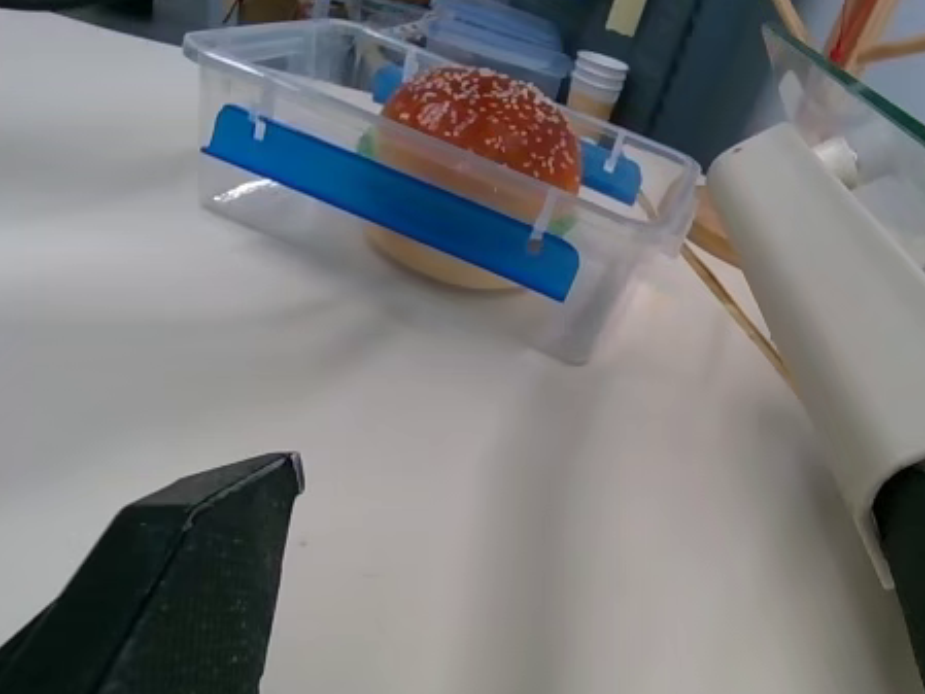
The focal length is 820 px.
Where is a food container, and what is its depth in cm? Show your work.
Location: (293, 122)
Opposite edges: (201, 95), (634, 270)
Size in the image = sqrt((634 - 201)^2 + (270 - 95)^2) = 467 px
Actual size: about 17.8 cm
Distance from the camera = focal length * actual size / size in the image = 820 * 17.8 / 467 = 31.3 cm
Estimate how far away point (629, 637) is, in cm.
21.8
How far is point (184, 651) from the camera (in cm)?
6.9
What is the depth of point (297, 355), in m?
0.28
